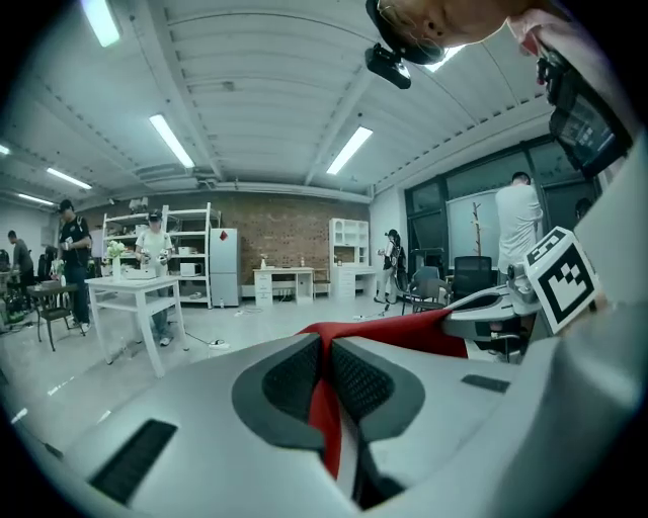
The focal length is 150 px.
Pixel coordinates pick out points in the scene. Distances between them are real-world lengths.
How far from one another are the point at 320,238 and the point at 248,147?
260.5 centimetres

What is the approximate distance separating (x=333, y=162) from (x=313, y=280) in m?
2.67

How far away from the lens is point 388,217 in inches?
144.91

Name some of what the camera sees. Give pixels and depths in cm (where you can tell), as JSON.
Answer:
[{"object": "fridge", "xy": [224, 264], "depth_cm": 267.6}, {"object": "bare brick wall", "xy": [274, 218], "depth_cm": 357.3}, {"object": "ribbed industrial ceiling", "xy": [263, 110]}]

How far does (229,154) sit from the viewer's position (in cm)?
235.6

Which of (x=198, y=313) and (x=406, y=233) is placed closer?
(x=198, y=313)

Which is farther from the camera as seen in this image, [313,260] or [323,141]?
[313,260]

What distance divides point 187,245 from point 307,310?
3082mm

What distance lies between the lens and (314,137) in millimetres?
2193

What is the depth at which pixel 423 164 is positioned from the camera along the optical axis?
8.104 feet

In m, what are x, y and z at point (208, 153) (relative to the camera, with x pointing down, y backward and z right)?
(-1.781, -1.969, -1.966)

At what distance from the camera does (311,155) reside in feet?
8.81

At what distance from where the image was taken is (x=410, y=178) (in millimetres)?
2916

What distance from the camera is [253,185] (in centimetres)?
306.9

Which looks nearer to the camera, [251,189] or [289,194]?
[251,189]

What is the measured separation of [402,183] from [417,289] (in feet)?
8.23

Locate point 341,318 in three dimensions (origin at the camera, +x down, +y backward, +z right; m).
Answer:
(1.045, -2.464, 0.326)

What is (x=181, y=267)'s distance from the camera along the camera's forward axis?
236.5cm
